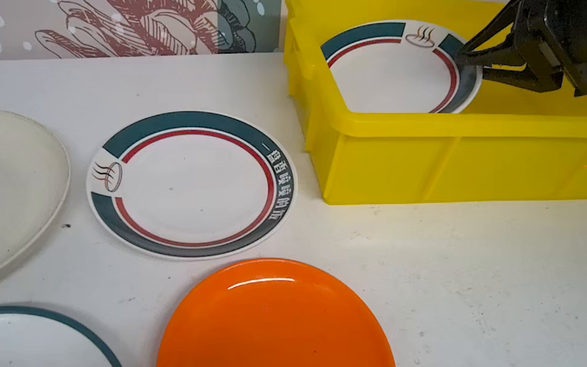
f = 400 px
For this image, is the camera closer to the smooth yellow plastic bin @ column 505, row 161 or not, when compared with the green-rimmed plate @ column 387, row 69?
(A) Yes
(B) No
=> (A)
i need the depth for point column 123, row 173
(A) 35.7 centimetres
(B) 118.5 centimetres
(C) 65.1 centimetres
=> (A)
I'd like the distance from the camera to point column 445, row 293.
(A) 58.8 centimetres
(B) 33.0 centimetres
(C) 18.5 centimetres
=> (B)
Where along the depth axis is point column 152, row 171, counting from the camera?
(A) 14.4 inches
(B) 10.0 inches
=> (A)
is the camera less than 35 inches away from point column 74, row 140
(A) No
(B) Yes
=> (B)
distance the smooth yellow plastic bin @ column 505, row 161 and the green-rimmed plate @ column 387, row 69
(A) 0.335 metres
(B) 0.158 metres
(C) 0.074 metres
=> (B)
